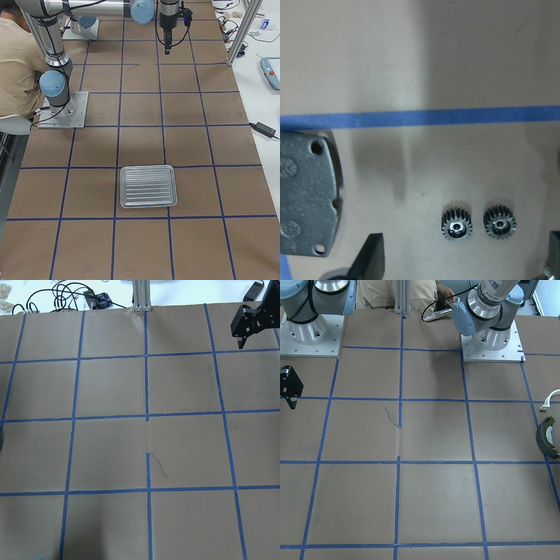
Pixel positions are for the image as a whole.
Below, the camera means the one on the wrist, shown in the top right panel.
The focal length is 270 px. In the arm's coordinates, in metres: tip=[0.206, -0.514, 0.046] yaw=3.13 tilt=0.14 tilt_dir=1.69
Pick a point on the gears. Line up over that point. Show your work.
Gears: at (456, 222)
Where the gripper would land: (461, 213)
Offset right in the picture ≈ -0.003 m
Offset up in the picture ≈ -0.006 m
Picture right, in the arm's axes = (cos(yaw), sin(yaw)) = (cos(3.13), sin(3.13)) = (-1.000, 0.012)
Picture up, in the arm's axes = (-sin(yaw), cos(yaw)) = (-0.012, -1.000)
Move = offset right * picture right + offset up * picture up = -0.003 * (-1.000, 0.012) + (-0.006) * (-0.012, -1.000) = (0.003, 0.006) m
Target = tip + move = (0.206, -0.514) + (0.003, 0.006) = (0.209, -0.508) m
Distance to move = sqrt(0.003^2 + 0.006^2) = 0.007 m
Lined up already (within 0.02 m)? 0.007 < 0.02, so yes
